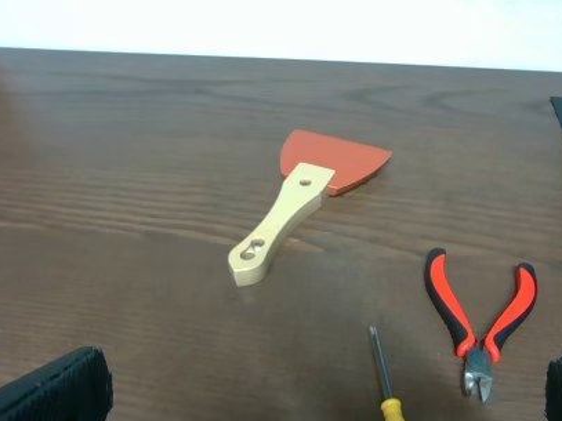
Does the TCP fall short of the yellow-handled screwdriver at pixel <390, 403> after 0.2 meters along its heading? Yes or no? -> no
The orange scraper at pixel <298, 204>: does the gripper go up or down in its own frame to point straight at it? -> In the gripper's frame, the vertical direction toward the orange scraper at pixel <298, 204> is down.
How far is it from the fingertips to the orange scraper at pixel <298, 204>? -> approx 25.6 centimeters
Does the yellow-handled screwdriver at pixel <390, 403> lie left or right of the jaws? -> Right, judging by the image.
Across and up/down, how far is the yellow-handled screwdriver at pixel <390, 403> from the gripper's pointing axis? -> It's 3.2 centimeters right and 11.6 centimeters down in the gripper's frame.
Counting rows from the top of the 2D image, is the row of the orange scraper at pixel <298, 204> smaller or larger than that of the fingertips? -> The row number is smaller for the orange scraper at pixel <298, 204>.
